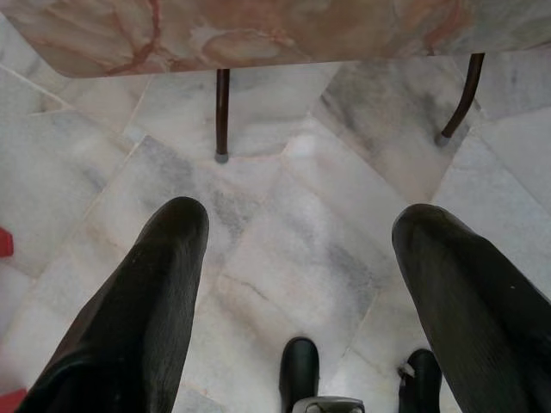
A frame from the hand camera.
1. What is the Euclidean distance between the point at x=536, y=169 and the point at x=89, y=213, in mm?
930
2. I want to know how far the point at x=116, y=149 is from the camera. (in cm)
66.6
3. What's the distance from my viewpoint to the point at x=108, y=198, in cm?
64.9
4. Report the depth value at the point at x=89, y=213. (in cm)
64.2
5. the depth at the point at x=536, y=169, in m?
0.744
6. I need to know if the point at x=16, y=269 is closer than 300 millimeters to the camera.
no
